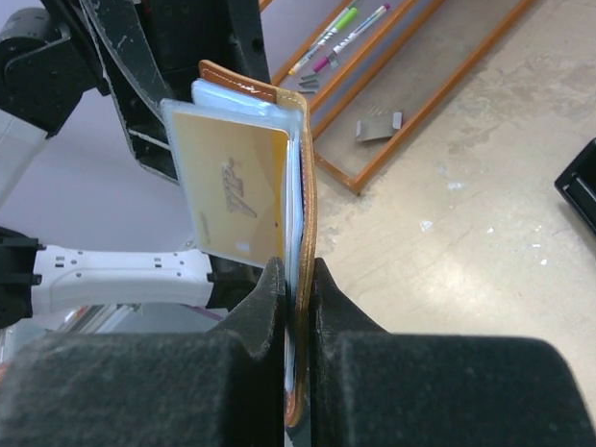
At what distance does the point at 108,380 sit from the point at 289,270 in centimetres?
8.1

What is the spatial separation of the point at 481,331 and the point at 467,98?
0.36 meters

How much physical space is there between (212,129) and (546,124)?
1.680ft

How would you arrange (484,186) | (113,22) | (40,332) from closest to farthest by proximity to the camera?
(113,22)
(484,186)
(40,332)

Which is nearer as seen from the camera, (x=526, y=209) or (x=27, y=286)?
(x=27, y=286)

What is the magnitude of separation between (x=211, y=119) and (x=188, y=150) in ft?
0.07

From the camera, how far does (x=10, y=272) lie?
1.258 ft

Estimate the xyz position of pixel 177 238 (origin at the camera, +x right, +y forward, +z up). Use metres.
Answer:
(-0.261, 0.818, -0.033)

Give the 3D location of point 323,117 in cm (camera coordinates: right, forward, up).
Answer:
(4.9, 72.6, 20.3)

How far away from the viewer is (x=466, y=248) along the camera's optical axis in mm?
482

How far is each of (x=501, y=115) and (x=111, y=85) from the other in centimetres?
52.7

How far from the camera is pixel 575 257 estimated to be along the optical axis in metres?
0.41

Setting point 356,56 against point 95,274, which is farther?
point 356,56

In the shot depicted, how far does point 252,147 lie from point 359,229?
0.45 meters

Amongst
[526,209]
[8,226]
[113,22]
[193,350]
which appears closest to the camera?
[193,350]

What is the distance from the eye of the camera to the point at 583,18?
53.9 cm

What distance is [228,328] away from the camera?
0.08 meters

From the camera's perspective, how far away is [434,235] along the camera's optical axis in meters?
0.52

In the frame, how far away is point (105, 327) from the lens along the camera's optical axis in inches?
33.29

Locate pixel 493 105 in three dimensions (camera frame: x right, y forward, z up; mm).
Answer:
(292, 557, 177)

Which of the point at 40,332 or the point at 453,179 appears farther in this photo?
the point at 40,332

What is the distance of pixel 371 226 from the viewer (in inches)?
22.83

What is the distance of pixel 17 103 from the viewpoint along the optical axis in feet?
0.86
